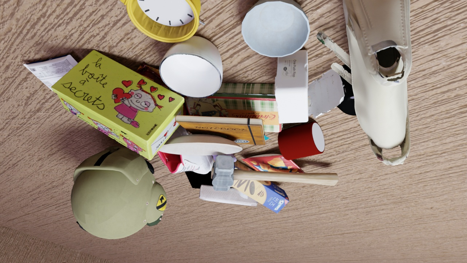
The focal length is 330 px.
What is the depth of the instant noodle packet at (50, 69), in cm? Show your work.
Edge pixels: (42, 82), (70, 55)
Actual size ≈ 8.6 cm
Apparent size = √((70 - 42)² + (82 - 55)²) = 39 px
Distance from the camera = focal length · actual size / apparent size = 330 · 8.6 / 39 = 72.8 cm
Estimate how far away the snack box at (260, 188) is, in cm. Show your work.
Edge pixels: (234, 167), (288, 199)
Actual size ≈ 18.0 cm
Apparent size = √((288 - 234)² + (199 - 167)²) = 63 px
Distance from the camera = focal length · actual size / apparent size = 330 · 18.0 / 63 = 94.3 cm
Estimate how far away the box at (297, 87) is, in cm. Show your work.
Edge pixels: (305, 50), (305, 122)
Actual size ≈ 12.8 cm
Apparent size = 122 - 50 = 72 px
Distance from the camera = focal length · actual size / apparent size = 330 · 12.8 / 72 = 58.7 cm
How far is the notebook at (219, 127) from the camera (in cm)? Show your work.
Edge pixels: (175, 121), (263, 126)
Actual size ≈ 19.1 cm
Apparent size = √((263 - 175)² + (126 - 121)²) = 88 px
Distance from the camera = focal length · actual size / apparent size = 330 · 19.1 / 88 = 71.6 cm
